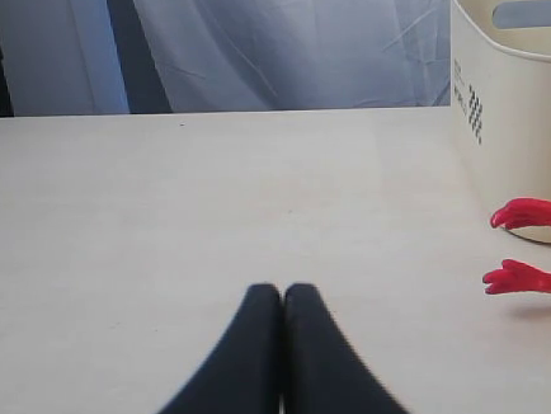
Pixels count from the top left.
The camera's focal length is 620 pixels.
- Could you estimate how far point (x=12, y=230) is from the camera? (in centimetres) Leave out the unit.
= 52.7
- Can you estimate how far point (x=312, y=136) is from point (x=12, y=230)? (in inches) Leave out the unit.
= 11.5
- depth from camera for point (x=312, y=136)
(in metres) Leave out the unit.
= 0.634
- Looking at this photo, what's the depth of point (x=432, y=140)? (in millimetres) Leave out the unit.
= 606
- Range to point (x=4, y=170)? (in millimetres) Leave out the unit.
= 621
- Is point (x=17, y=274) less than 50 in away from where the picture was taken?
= Yes.
